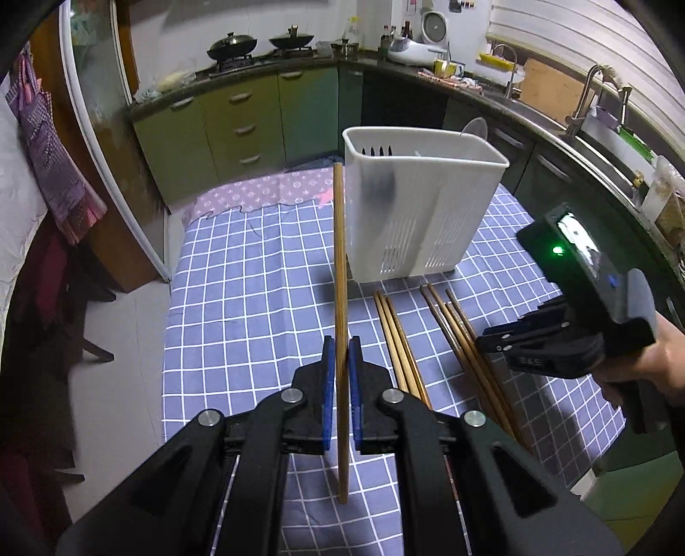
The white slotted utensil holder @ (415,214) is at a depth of 22.0 cm.
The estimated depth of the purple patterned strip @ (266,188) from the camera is 41.3 cm.
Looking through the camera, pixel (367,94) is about 118.5 cm away.
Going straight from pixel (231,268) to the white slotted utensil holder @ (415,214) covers 22.7 cm.
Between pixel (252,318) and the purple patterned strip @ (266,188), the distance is 24.3 cm.
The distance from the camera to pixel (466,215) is 22.9 cm.
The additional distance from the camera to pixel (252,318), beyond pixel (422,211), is 5.5 cm.
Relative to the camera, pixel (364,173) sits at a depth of 17.9 cm.
